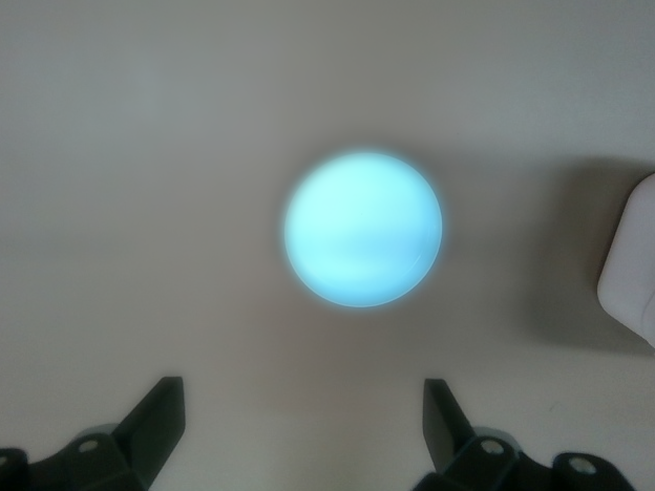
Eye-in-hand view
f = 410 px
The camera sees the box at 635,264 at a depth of 46 centimeters.
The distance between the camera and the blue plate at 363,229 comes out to 49 centimeters.
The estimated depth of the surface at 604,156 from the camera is 49 centimeters.
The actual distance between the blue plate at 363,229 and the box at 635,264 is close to 31 centimeters.
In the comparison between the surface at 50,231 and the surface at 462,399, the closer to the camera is the surface at 50,231.
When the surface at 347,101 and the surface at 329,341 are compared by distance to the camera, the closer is the surface at 347,101.
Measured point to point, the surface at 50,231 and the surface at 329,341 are 36 centimeters apart.
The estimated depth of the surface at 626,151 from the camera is 49 centimeters.
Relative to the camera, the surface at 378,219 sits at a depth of 49 centimeters.
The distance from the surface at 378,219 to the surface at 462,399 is 29 centimeters.
